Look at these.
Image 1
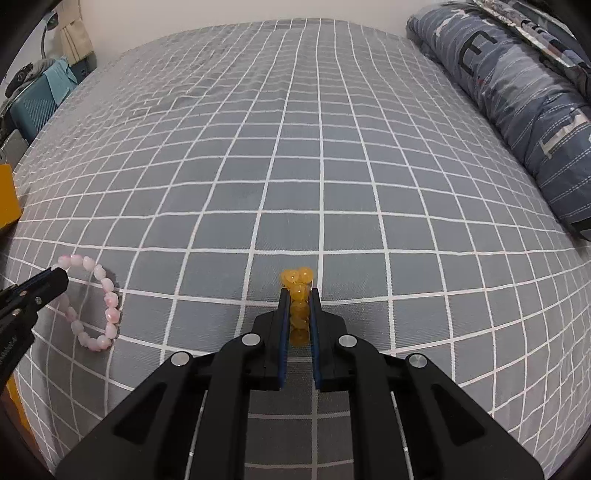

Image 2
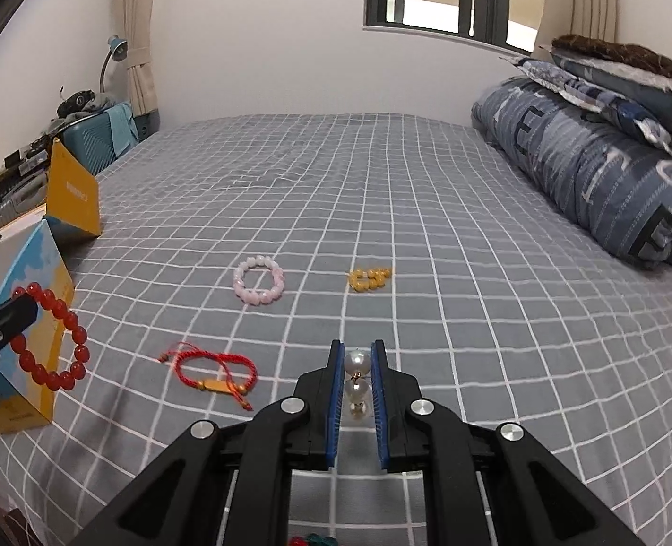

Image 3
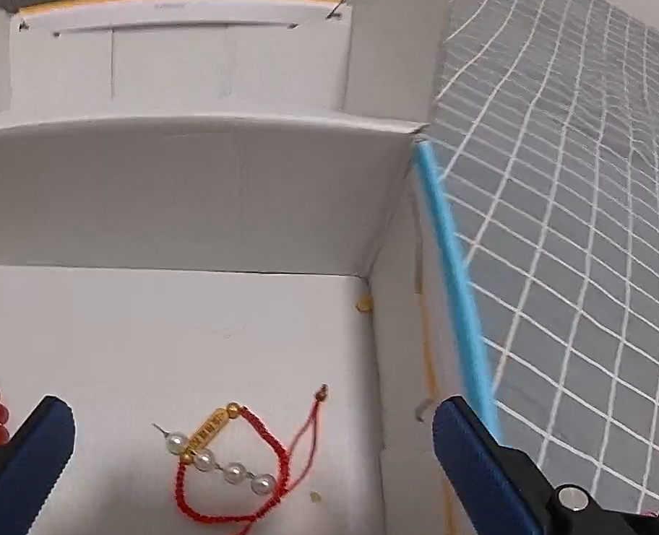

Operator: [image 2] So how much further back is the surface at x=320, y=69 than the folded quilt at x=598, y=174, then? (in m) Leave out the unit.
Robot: 0.570
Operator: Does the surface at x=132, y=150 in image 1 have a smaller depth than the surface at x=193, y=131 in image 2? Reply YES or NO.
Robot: YES
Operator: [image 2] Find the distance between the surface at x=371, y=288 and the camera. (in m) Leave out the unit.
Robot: 0.314
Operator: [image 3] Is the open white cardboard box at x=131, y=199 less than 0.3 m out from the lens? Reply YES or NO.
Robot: YES
